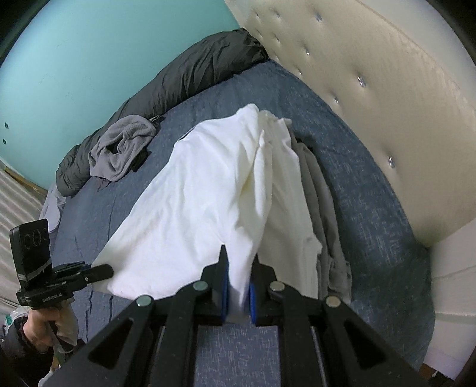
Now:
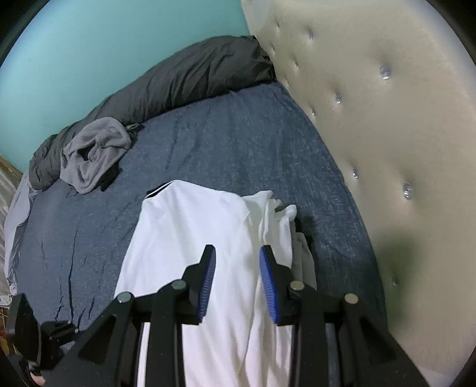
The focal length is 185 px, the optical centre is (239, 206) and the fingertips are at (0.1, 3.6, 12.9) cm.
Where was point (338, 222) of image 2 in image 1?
[331, 133]
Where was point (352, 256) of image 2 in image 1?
[348, 152]
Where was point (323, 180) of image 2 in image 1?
[315, 112]
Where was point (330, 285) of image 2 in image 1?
[336, 178]
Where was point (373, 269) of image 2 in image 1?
[371, 161]
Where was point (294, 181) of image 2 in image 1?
[292, 117]
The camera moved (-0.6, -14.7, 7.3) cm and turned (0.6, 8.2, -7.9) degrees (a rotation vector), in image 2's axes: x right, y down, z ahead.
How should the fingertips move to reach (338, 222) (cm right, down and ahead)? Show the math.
Same point in image 1: (331, 133)
Lens distortion: too large to triangulate
Estimated depth ≈ 27.9 cm
Right of the camera ≈ 16.8 cm
Down from the camera ≈ 2.6 cm
From the fingertips = (right, down, depth) − fingertips = (16.8, 2.6, 27.9) − (0.1, 3.6, 12.9) = (16.7, -1.0, 15.0) cm
Between the fingers? no
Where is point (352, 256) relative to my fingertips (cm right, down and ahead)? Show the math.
Same point in image 1: (348, 152)
Lens distortion: too large to triangulate
Estimated depth ≈ 24.6 cm
Right of the camera ≈ 18.2 cm
Down from the camera ≈ 7.9 cm
From the fingertips = (right, down, depth) − fingertips = (18.2, 7.9, 24.6) − (0.1, 3.6, 12.9) = (18.1, 4.3, 11.7) cm
Between the fingers? no
